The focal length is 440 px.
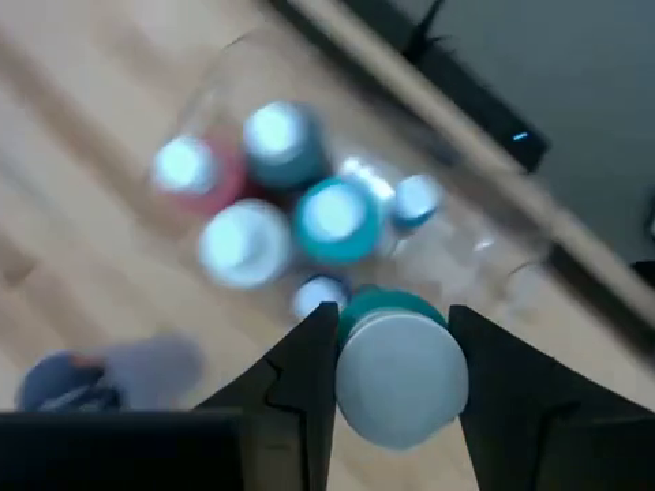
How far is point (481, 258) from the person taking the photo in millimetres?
382

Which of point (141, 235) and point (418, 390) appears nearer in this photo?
point (418, 390)

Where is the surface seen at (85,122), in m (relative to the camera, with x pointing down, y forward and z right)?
(-0.117, 0.430, -0.229)

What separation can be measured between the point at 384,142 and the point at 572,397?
35.5cm

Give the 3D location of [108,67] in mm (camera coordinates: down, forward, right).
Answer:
(-169, 430, -208)

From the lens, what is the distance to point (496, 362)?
0.075 meters

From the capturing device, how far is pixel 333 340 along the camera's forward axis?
0.086m

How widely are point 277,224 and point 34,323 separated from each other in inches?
12.10

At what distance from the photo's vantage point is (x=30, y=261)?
16.85 inches

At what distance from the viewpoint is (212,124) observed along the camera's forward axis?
0.416m

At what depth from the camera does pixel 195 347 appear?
0.401 metres

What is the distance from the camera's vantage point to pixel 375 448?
1.253 ft

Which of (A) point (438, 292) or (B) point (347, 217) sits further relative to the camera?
(A) point (438, 292)

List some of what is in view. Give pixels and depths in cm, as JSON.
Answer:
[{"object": "white cap", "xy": [351, 378], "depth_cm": 8.2}]

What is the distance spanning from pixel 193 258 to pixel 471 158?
26.6 centimetres

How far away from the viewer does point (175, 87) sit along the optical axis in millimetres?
422

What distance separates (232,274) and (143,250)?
196 mm

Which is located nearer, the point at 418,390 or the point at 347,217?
the point at 418,390
